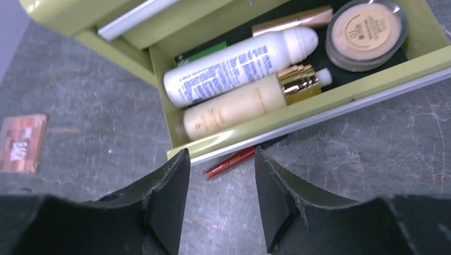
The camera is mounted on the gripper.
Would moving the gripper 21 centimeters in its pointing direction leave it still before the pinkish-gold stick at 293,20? No
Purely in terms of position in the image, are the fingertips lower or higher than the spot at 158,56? Lower
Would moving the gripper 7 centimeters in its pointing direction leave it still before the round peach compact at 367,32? Yes
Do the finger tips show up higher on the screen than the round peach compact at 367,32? No
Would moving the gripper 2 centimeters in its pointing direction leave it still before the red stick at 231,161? Yes
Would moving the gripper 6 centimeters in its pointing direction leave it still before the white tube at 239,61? Yes
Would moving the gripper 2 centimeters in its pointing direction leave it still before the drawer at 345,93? Yes
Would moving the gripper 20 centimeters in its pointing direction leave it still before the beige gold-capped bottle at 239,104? No
